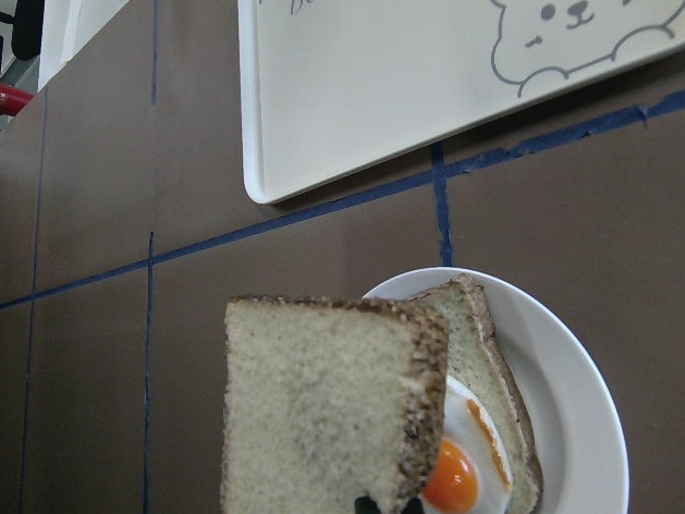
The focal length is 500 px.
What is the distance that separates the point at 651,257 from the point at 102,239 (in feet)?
2.197

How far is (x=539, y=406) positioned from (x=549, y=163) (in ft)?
0.465

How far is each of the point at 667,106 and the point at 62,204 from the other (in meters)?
0.850

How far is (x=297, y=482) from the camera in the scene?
142mm

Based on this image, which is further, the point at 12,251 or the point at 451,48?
the point at 12,251

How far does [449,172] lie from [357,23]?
0.168 metres

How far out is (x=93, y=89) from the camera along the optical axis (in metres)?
0.801

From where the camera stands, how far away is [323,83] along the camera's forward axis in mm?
441

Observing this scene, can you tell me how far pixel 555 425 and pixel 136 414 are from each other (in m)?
0.492

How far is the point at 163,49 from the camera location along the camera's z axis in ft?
2.139

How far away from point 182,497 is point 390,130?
16.41 inches

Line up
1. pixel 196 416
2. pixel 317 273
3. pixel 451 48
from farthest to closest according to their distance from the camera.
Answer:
1. pixel 196 416
2. pixel 317 273
3. pixel 451 48

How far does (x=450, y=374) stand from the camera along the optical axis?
28.6 centimetres

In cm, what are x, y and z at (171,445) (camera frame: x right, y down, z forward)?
(-18.2, 20.2, 53.8)

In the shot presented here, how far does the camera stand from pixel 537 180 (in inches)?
12.06

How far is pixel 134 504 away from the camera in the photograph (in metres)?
0.576

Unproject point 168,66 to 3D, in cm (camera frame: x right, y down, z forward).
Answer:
(-22.0, -24.1, 63.8)

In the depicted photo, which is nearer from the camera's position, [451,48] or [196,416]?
[451,48]

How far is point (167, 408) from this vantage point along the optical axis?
55.1 centimetres

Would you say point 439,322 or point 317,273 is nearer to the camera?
point 439,322

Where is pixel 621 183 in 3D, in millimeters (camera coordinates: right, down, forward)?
(153, -40, 275)

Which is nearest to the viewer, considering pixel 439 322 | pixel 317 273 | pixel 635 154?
pixel 439 322

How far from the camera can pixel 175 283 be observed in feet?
1.864
